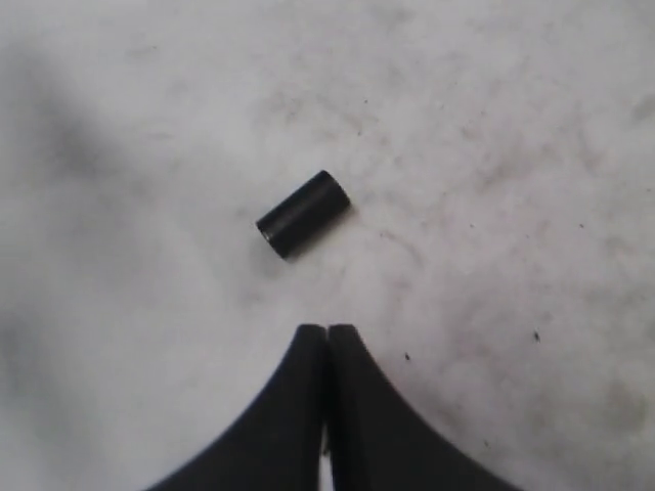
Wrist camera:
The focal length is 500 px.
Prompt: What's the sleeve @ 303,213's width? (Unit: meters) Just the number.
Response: 0.019

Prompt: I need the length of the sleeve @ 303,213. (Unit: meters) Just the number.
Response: 0.034

